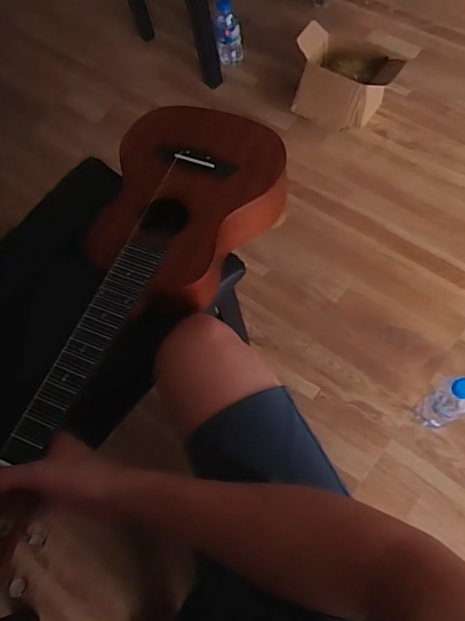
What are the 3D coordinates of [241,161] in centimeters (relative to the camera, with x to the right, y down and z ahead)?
(1.2, -19.3, 65.9)

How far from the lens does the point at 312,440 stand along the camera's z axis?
483 millimetres

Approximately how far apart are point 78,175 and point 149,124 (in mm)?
258

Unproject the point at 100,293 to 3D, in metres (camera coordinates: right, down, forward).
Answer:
(-0.141, -0.019, 0.540)

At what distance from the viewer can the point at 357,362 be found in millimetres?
1094

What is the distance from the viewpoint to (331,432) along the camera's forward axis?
1.056 meters

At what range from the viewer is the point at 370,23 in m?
1.557

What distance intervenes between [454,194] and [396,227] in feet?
0.541

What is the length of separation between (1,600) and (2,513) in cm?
63.3

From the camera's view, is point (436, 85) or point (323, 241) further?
point (436, 85)

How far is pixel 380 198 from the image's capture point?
1247 mm

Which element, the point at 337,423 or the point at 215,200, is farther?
the point at 337,423

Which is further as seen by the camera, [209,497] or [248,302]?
[248,302]

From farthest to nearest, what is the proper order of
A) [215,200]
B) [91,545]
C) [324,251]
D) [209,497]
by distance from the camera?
1. [324,251]
2. [91,545]
3. [215,200]
4. [209,497]

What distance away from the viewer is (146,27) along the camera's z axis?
63.87 inches

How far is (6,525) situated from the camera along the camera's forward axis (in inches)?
17.37

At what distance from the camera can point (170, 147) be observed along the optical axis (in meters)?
0.656

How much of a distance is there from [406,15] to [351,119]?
20.52 inches

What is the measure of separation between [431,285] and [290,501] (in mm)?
853

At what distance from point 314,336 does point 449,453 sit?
0.361 m

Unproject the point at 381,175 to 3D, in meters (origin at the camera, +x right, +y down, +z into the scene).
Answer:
(0.375, -0.339, 1.274)

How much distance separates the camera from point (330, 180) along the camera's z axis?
1303 millimetres

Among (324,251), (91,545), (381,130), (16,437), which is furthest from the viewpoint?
(381,130)
